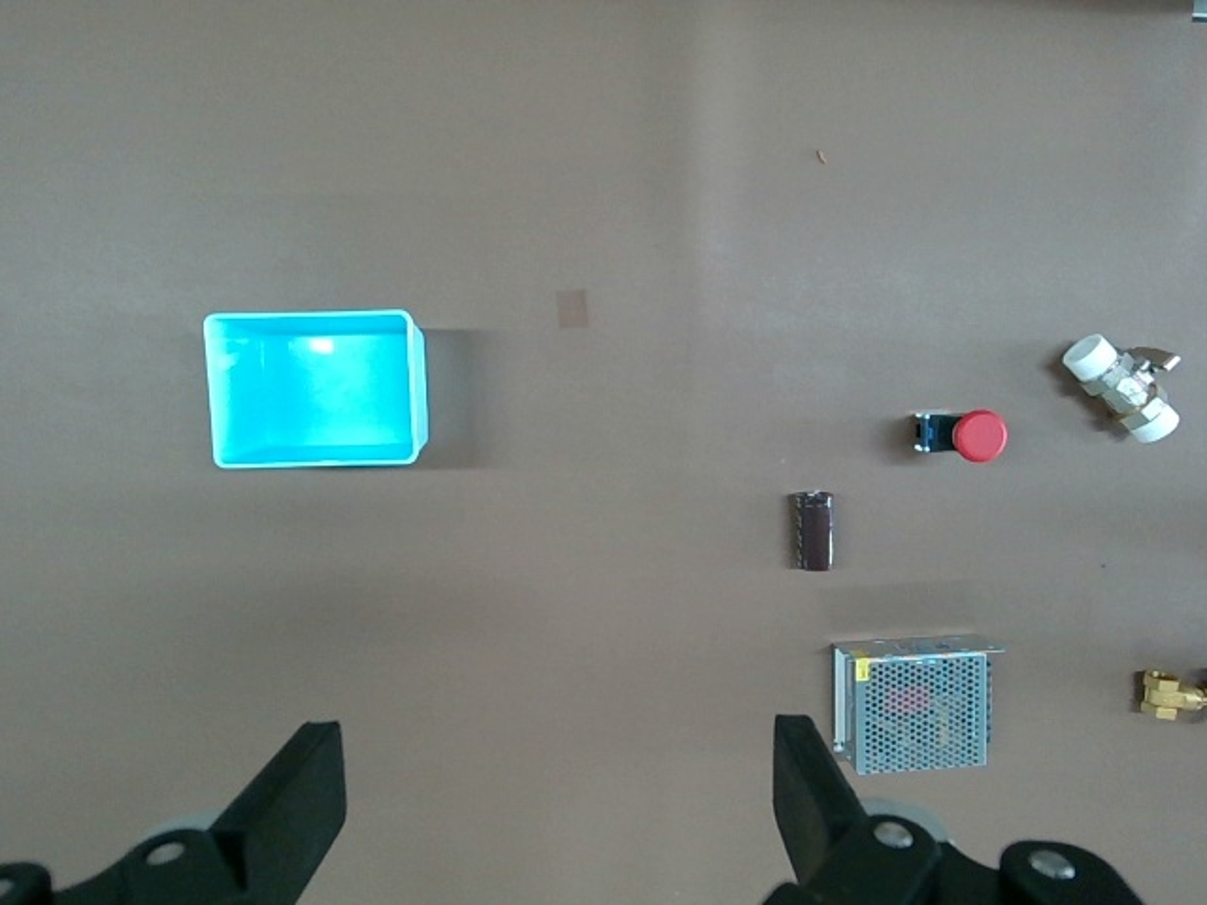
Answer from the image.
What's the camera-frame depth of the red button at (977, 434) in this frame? about 53.5 cm
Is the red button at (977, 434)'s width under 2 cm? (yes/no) no
